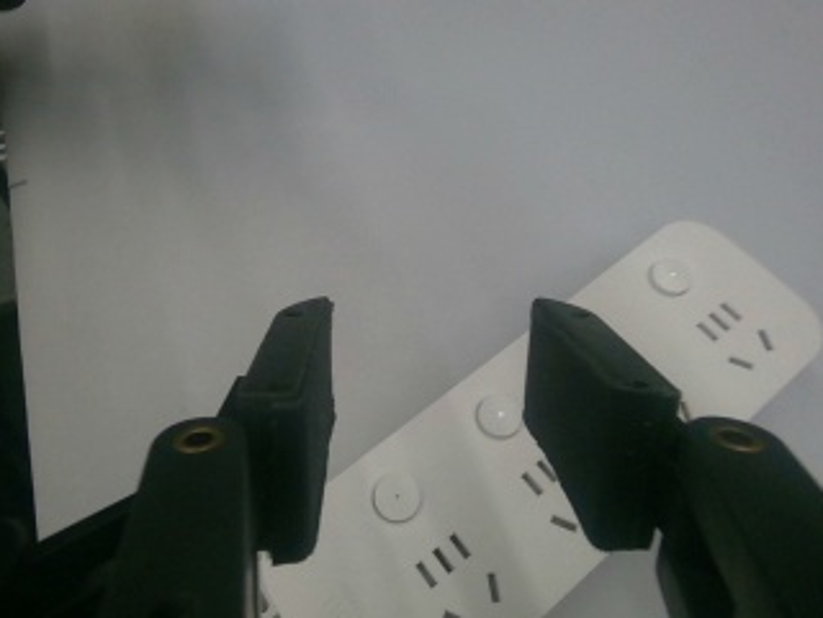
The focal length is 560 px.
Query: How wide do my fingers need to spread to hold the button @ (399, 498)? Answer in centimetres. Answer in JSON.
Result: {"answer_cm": 1.4}
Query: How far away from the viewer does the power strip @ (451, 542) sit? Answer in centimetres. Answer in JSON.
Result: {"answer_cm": 16.7}
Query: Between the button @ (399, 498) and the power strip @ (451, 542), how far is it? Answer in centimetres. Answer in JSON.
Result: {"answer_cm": 2.0}
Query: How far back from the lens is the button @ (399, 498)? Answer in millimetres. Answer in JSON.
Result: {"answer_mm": 171}
